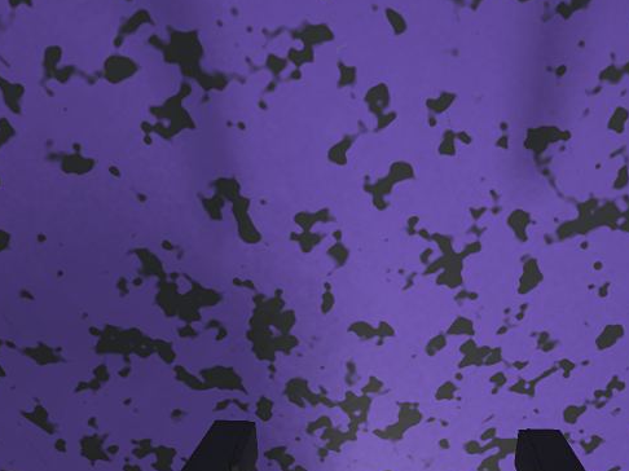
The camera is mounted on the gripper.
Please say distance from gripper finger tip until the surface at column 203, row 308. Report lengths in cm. Approx. 6.0 cm.
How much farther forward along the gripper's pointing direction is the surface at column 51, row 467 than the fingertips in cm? Approx. 2.2 cm.
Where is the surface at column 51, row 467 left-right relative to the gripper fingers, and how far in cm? 10.2 cm left.
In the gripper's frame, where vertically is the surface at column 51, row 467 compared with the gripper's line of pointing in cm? 2.9 cm down.
